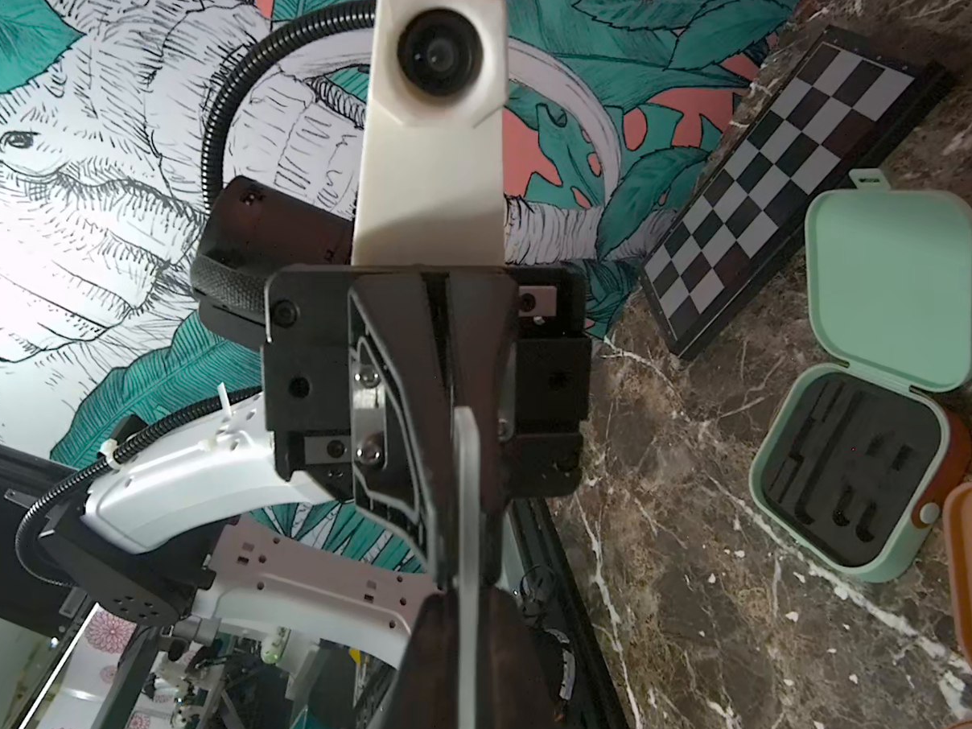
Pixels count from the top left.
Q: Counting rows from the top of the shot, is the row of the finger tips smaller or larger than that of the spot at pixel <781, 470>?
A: larger
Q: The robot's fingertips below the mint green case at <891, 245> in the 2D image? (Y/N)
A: Y
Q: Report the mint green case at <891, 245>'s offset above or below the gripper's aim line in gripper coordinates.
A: 2.7 cm down
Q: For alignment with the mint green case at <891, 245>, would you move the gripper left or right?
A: right
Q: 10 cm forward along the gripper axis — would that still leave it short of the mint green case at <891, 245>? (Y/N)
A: Y
